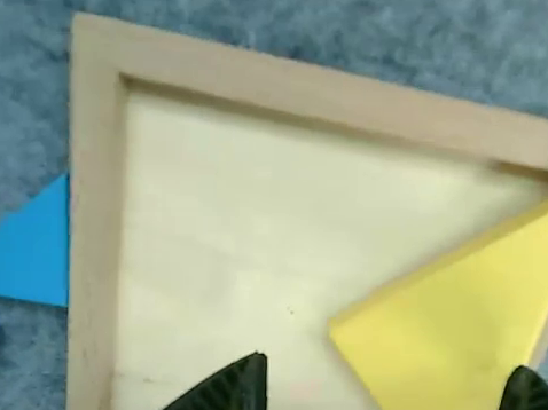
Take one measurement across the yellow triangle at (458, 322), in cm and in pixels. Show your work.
True span ~ 4.3 cm
Edge pixels: (377, 289), (533, 353)
Span in the image = sqrt((533 - 377)**2 + (353 - 289)**2) = 169 px
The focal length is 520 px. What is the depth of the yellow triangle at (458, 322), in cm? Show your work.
Depth = focal length * true span / span in the image = 520 * 4.3 / 169 = 13.2 cm
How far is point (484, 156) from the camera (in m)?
0.115
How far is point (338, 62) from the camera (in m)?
0.114
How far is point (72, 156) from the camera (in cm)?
11.6
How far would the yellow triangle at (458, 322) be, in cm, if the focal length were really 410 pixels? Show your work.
Depth = focal length * true span / span in the image = 410 * 4.3 / 169 = 10.4 cm
